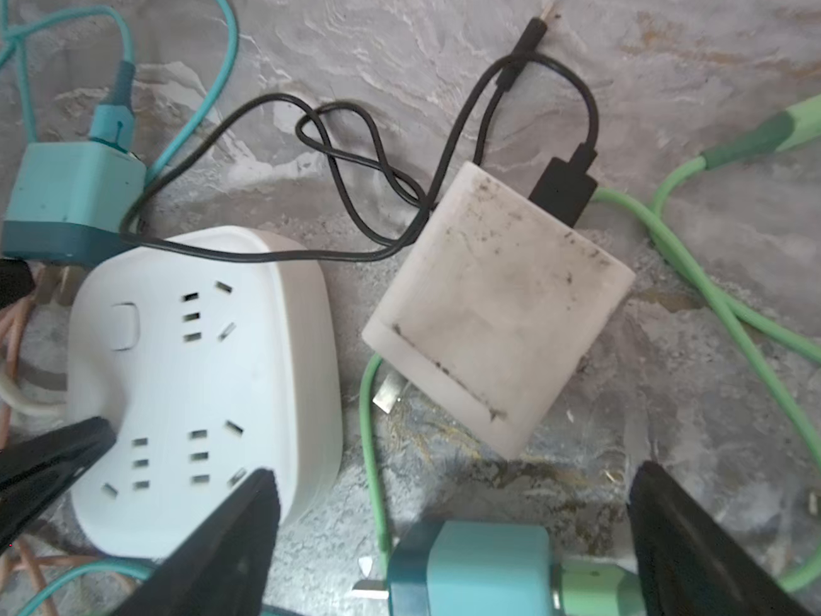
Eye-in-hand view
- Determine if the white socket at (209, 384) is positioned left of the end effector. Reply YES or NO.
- YES
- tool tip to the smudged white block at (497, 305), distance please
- 43 millimeters
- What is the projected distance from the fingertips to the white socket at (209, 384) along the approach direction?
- 43 millimeters
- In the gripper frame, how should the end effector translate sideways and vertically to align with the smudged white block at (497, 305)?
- right 15 millimeters; up 25 millimeters
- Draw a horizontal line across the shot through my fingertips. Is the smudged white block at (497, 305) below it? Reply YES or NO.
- NO
